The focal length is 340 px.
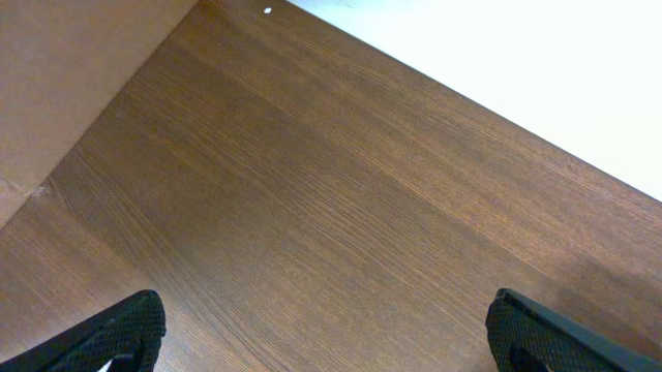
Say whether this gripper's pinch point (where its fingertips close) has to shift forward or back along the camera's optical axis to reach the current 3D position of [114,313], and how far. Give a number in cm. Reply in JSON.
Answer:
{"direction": "back", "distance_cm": 1.9}

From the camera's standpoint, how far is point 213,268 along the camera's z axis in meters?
0.42

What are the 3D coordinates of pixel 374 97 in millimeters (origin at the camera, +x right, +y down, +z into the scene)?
(58, -123, 459)

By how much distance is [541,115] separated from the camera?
0.43 metres

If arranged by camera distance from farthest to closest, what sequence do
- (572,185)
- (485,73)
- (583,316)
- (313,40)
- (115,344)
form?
(313,40)
(485,73)
(572,185)
(583,316)
(115,344)

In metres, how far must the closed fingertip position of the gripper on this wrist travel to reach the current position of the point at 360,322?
0.32

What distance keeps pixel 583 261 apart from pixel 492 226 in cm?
10.8

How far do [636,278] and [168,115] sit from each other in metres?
0.62

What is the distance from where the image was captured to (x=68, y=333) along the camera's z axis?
67 millimetres

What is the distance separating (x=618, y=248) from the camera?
1.273 feet

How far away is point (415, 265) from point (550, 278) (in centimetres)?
15.5

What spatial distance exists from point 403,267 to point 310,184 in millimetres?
154

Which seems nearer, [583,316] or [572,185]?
[583,316]

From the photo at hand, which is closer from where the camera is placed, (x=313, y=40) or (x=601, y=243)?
(x=601, y=243)

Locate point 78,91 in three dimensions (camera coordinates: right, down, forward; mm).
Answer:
(-340, -128, 444)

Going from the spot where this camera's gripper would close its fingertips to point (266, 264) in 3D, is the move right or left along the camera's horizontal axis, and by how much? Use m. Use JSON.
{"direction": "left", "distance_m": 0.081}

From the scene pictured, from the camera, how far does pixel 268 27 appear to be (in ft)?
1.65

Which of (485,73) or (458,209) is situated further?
(485,73)

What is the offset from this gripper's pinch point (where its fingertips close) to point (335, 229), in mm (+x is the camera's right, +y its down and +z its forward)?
(5, 19, 323)

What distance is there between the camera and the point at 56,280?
43.0cm

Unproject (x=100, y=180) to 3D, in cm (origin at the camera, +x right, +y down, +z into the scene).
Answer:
(-32.0, -1.0, 46.0)

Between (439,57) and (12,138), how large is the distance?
554mm

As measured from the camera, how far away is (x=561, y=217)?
401mm

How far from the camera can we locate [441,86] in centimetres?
45.6

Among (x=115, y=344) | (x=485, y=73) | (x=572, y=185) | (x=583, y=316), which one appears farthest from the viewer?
(x=485, y=73)

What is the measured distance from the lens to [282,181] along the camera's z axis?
0.44 m

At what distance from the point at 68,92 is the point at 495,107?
56.0cm
